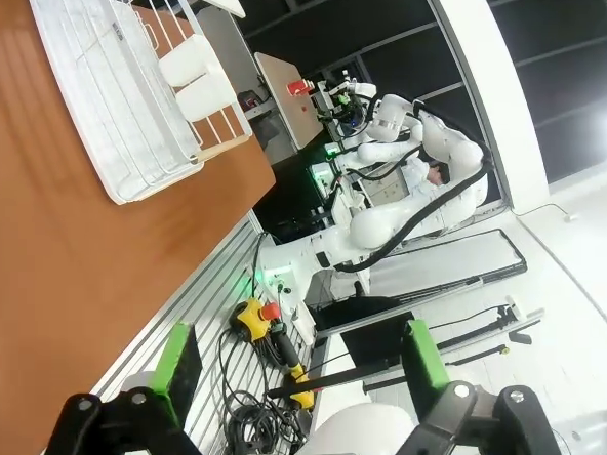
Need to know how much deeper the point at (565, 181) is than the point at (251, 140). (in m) 3.075 m
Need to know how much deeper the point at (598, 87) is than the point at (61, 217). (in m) 3.256 m
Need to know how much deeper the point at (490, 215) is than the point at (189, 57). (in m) 3.732 m
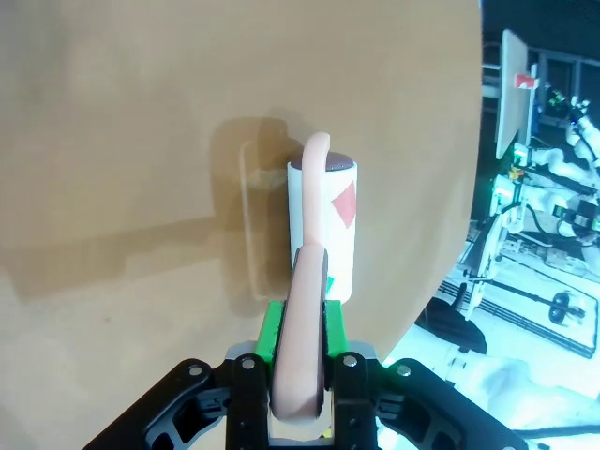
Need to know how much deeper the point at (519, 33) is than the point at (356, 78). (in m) 2.589 m
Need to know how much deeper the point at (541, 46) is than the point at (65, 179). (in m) 2.617 m
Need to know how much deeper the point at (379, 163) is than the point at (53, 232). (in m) 0.198 m
